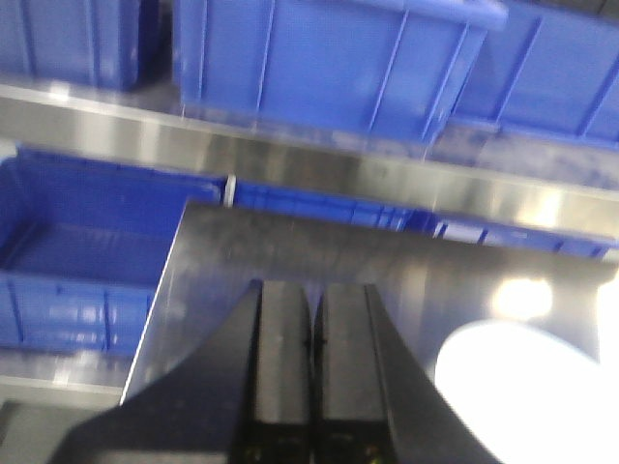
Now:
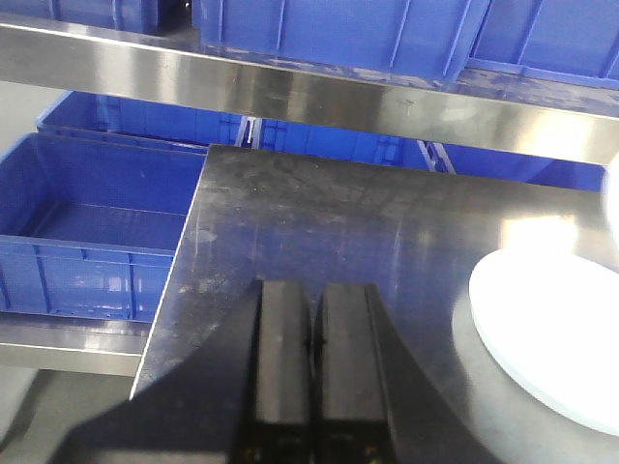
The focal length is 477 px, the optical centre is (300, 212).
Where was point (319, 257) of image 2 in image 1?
hidden
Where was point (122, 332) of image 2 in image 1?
[96, 363]
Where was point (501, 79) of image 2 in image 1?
[479, 139]
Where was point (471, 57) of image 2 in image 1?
[450, 116]
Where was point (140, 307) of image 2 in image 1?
[115, 340]
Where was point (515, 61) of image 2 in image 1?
[494, 118]
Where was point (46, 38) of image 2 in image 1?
[22, 97]
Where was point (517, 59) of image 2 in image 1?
[496, 116]
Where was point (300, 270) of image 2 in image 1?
hidden
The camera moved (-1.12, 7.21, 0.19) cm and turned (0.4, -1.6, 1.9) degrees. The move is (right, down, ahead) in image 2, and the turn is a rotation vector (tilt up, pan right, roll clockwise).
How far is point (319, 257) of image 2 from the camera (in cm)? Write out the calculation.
Match in image 1: hidden, so can't triangulate
Depth ~ 42.4 cm
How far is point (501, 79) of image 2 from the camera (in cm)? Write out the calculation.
Match in image 1: (479, 139)
Lens distortion: small
With the camera's turn undone = (479, 139) rotated by (-0.4, 1.6, -1.9) degrees = (492, 135)
Parallax in y = 135 - 79 = 56 px
Pixels from centre = 135 - 212 = -77 px
Depth = (focal length * move down - pixels from centre * move ahead) / parallax = (477 * 7.21 - (-77) * 0.19) / 56 = (3439.17 - (-14.63)) / 56 = 3453.8 / 56 = 61.7 cm
